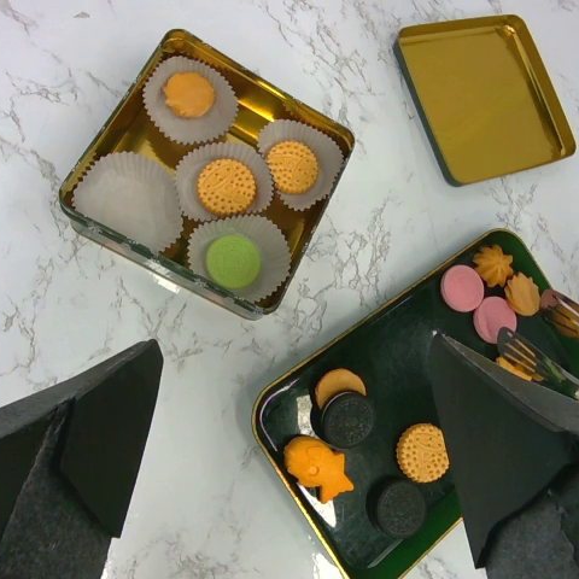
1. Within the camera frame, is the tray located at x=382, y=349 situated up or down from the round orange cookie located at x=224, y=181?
down
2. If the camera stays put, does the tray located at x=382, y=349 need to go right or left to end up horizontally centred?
left
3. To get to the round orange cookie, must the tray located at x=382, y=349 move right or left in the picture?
left
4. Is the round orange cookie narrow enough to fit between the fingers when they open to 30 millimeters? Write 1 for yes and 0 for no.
0
